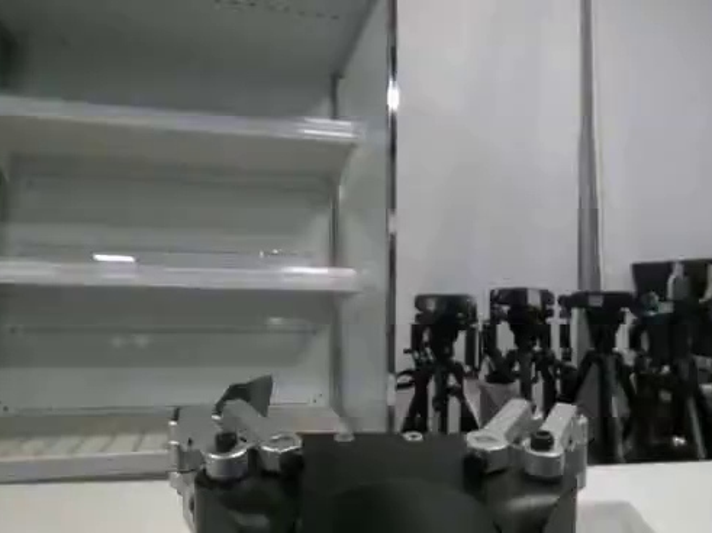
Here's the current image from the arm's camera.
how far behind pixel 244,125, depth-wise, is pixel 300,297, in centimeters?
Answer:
32 cm
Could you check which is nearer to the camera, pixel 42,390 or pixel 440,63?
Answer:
pixel 42,390
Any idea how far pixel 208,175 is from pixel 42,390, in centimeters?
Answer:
72 cm
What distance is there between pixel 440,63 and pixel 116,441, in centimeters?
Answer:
167 cm
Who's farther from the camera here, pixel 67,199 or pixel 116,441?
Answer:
pixel 67,199
